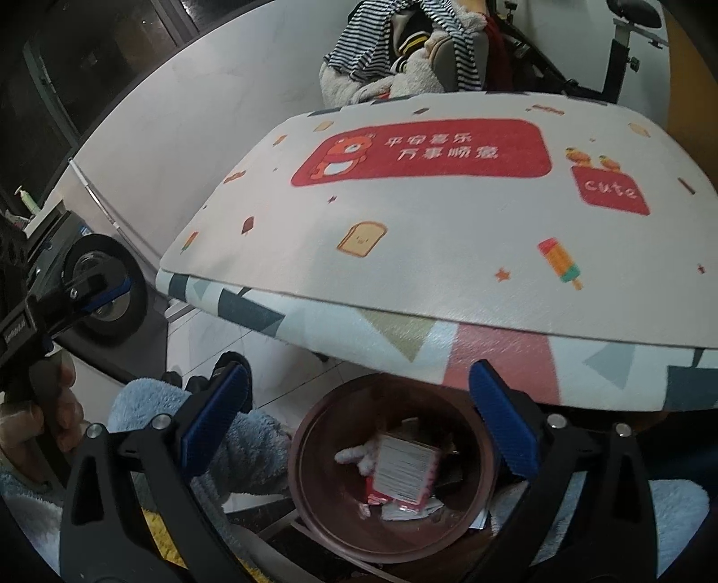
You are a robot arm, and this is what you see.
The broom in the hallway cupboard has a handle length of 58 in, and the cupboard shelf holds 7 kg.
how far away is the spot at pixel <338, 272> from the spot at pixel <586, 251> ~22.7 cm
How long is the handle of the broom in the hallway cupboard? The broom's handle is 58 in long.
How far away does the brown bin @ <395, 467> sit from the point where this was shot? Looks like 39.0 cm.
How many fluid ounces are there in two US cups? 16 fluid ounces
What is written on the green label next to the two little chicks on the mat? The label is red, and says "cute"
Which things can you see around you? Table, printed mat, bin with rubbish, washing machine, striped cloth, exercise bike
From where this photo was taken, how far away is the spot at pixel <586, 251>? Close to 17.2 cm.
The spot at pixel <328, 221> — depth? 31.0 cm.
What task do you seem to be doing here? Possibly putting rubbish in a bin
